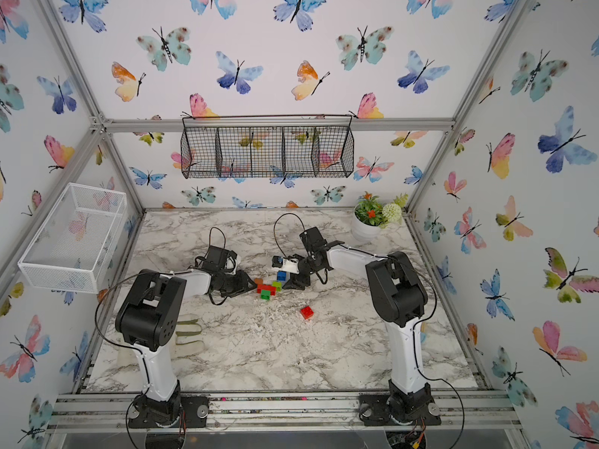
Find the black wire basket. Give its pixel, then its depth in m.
(224, 146), 1.002 m
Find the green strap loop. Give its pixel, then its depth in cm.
(185, 333), 89.0 cm
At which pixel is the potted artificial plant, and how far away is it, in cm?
(371, 214), 100.3 cm
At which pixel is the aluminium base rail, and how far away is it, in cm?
(72, 413), 76.1 cm
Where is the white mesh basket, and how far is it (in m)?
(78, 238), 0.880 m
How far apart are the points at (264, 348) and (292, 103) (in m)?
0.778
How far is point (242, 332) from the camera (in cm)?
89.3
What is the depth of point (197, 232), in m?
1.164
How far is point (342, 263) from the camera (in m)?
0.721
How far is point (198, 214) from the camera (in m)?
1.222
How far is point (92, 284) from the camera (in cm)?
65.3
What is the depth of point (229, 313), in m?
0.935
